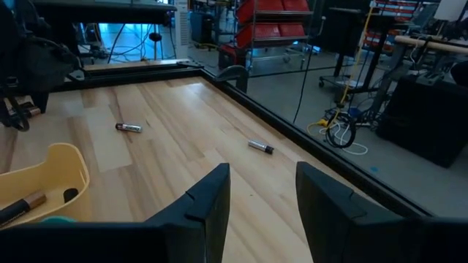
**Along the line the hand is pointing, how far ahead of the fingertips does the black-and-copper battery at (121,126) lie?
A: 5.8 centimeters
B: 27.6 centimeters
C: 12.7 centimeters
D: 60.1 centimeters**
B

**Looking at this frame, should the TCP go left to align with the black-and-copper battery at (121,126)?
A: No
B: Yes**
B

